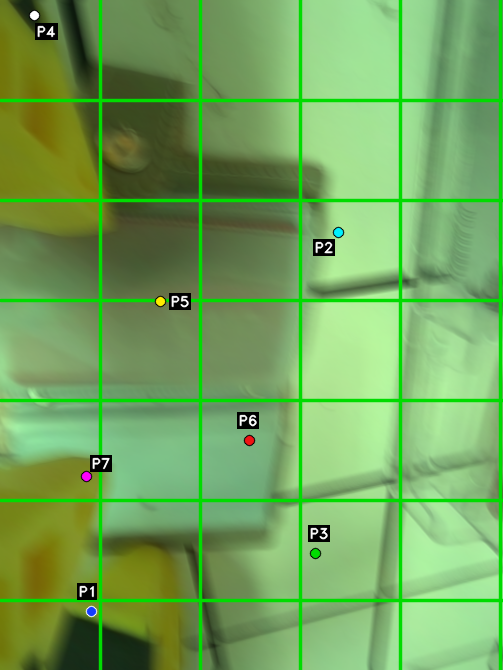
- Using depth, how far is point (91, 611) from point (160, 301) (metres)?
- About 0.111 metres, straight-line.
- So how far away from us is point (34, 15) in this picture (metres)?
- Maybe 0.062 metres.
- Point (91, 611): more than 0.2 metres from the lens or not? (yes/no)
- no
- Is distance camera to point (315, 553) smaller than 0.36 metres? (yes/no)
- yes
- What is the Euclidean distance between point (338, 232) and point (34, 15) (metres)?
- It comes to 0.102 metres.
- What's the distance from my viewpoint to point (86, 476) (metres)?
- The depth is 0.080 metres.
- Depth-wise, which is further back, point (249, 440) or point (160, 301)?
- Point (249, 440) sits farther back.
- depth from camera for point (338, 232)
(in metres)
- Around 0.144 metres.
